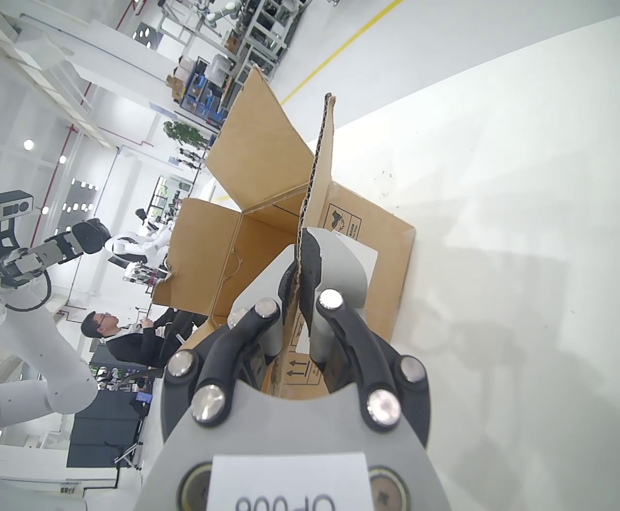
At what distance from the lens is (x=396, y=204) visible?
35.1cm

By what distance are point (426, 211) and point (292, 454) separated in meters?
0.320

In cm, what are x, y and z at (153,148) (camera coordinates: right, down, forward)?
(-404.1, -267.1, 611.2)

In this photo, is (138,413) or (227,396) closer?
(227,396)

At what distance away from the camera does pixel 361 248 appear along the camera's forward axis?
219 millimetres

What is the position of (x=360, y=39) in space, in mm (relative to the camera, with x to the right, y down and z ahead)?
(498, -1794, 1901)

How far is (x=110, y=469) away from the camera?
14.249 ft

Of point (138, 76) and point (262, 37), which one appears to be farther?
point (138, 76)

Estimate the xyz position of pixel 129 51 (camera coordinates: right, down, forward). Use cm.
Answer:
(-387.7, -437.8, 477.0)

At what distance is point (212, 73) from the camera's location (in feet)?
14.964

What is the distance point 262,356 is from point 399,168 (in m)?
0.369

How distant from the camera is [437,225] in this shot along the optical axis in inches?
11.36

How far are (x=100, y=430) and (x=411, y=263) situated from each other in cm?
677.8

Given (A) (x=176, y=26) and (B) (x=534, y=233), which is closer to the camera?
(B) (x=534, y=233)

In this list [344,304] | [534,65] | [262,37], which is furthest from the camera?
[262,37]

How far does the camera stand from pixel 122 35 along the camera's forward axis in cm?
466.3

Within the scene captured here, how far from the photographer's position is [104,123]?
18.381 ft

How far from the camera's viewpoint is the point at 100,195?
5.872 m

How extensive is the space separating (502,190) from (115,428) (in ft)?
22.422

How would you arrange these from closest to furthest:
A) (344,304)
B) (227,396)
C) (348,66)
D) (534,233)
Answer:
1. (227,396)
2. (344,304)
3. (534,233)
4. (348,66)

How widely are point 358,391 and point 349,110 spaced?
2.032 metres

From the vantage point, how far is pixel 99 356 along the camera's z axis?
4041mm

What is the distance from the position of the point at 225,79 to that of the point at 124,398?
6901 millimetres
